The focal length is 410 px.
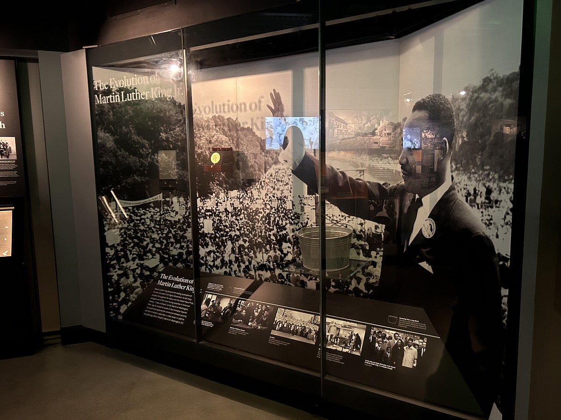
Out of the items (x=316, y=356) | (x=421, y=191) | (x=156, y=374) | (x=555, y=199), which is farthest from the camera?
(x=156, y=374)

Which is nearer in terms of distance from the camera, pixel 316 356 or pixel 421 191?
pixel 421 191

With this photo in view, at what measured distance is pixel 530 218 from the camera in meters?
1.80

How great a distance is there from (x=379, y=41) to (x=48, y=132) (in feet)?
9.12

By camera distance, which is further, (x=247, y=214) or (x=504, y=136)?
(x=247, y=214)

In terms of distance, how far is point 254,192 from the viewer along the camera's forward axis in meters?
2.90

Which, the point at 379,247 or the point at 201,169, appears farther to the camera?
the point at 201,169

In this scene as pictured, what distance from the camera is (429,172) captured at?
220cm

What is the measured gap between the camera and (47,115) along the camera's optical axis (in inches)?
135

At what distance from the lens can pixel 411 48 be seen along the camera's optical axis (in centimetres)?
223

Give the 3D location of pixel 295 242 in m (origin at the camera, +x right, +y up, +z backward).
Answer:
(0.10, -0.23, -2.78)

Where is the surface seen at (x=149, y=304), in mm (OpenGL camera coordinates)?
(-1079, -782, -3365)

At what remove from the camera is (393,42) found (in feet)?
7.55

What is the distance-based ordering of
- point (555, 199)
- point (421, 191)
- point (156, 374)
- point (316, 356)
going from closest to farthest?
point (555, 199) < point (421, 191) < point (316, 356) < point (156, 374)

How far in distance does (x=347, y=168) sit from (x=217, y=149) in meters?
1.00

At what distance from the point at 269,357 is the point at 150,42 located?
242 cm

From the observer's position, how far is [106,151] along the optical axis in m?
3.37

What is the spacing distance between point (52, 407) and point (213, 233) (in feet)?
5.19

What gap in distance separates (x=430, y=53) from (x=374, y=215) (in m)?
0.94

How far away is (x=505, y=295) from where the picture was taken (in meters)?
1.96

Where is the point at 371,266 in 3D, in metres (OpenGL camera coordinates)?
(0.56, -0.35, -2.51)

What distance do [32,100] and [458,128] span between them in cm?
336

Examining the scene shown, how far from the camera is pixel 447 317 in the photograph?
86.4 inches
